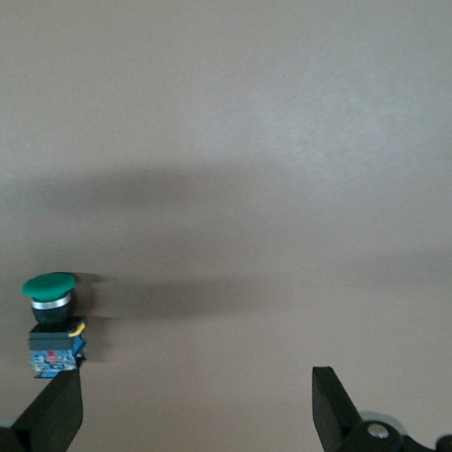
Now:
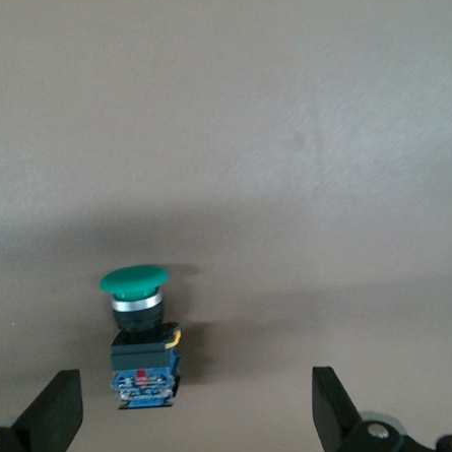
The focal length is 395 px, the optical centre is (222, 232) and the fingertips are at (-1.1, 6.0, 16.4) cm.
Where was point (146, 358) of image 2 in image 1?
[55, 342]
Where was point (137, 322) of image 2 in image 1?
[48, 317]
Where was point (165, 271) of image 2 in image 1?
[73, 280]
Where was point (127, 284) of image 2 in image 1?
[42, 290]
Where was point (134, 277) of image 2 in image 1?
[48, 285]
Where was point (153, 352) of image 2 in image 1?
[60, 339]
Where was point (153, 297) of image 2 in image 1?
[63, 299]
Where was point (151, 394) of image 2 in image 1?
[58, 368]
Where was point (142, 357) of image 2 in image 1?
[51, 342]
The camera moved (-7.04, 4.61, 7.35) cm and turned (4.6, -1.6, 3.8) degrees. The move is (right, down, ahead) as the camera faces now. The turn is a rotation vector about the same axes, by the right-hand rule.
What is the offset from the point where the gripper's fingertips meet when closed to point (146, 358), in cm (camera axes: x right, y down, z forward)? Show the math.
In image 1: (55, 342)
Lens distortion: small
With the camera's turn undone = (55, 342) rotated by (-4.6, 1.6, -3.8) degrees = (72, 386)
Parallax in x = 72 - 146 = -74 px
Pixels from centre = 72 - 222 = -150 px
Depth = (focal length · move right - pixels from centre · move ahead) / parallax = (395 · (-7.04) - (-150) · 7.35) / (-74) = (-2780.8 - (-1102.5)) / (-74) = -1678.3 / (-74) = 22.7 cm
Right of the camera = (x - centre x) · depth / focal length = (146 - 222) · 22.7 / 395 = -4.4 cm
Down from the camera = (y - centre y) · depth / focal length = (358 - 232) · 22.7 / 395 = 7.2 cm
From the fingertips = (right, down, depth) - fingertips = (-4.4, 7.2, 22.7) - (-1.1, 6.0, 16.4) = (-3.3, 1.2, 6.3) cm
Would closing now pinch that exact spot? no
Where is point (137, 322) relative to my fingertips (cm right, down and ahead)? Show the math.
In image 1: (48, 317)
Lens distortion: small
With the camera's turn undone = (48, 317) rotated by (-4.6, 1.6, -3.8) degrees = (64, 361)
Parallax in x = 64 - 137 = -73 px
Pixels from centre = 64 - 222 = -158 px
Depth = (focal length · move right - pixels from centre · move ahead) / parallax = (395 · (-7.04) - (-158) · 7.35) / (-73) = (-2780.8 - (-1161.3)) / (-73) = -1619.5 / (-73) = 22.2 cm
Right of the camera = (x - centre x) · depth / focal length = (137 - 222) · 22.2 / 395 = -4.8 cm
Down from the camera = (y - centre y) · depth / focal length = (322 - 232) · 22.2 / 395 = 5.1 cm
From the fingertips = (right, down, depth) - fingertips = (-4.8, 5.1, 22.2) - (-1.1, 6.0, 16.4) = (-3.7, -0.9, 5.8) cm
Would closing now pinch that exact spot? no
